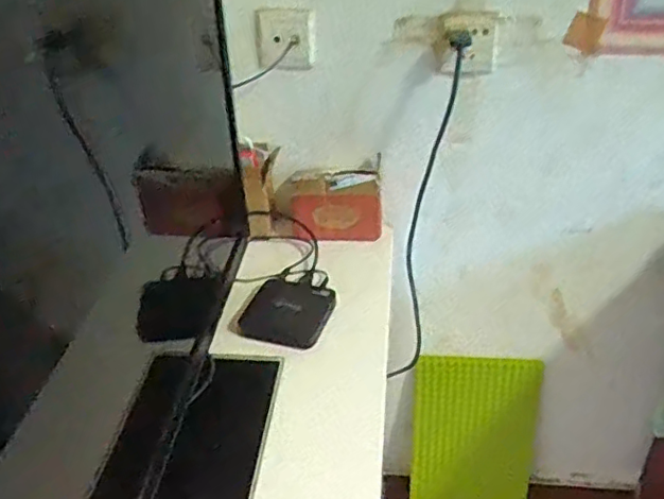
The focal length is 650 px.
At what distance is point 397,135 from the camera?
3.163 ft

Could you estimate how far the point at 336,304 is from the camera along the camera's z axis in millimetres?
873

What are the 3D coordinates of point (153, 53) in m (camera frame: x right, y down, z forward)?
(-0.260, -0.285, 0.952)

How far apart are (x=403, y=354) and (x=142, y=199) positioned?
0.50 m

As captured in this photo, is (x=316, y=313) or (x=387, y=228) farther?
(x=387, y=228)

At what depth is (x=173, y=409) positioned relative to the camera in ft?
2.25

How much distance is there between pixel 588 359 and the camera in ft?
3.69

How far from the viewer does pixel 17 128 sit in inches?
38.93

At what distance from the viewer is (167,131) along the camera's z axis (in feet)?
3.22

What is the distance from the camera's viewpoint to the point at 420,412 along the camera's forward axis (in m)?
1.25

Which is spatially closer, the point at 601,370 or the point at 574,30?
the point at 574,30

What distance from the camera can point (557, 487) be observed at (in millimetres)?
1255

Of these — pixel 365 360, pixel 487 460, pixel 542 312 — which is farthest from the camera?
pixel 487 460

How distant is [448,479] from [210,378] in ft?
2.44

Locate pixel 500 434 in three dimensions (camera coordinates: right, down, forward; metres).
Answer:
(0.319, 0.351, 1.241)

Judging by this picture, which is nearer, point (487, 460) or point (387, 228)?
point (387, 228)

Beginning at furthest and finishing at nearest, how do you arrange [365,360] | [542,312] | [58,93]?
[542,312]
[58,93]
[365,360]

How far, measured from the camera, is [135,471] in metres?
0.64

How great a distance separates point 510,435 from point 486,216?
43.7cm

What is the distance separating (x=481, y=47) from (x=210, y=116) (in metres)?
0.40

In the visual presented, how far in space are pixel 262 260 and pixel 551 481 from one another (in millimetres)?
719

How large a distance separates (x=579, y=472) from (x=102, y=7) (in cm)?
118.8

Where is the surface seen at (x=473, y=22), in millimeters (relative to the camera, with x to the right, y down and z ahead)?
(196, -314, 907)
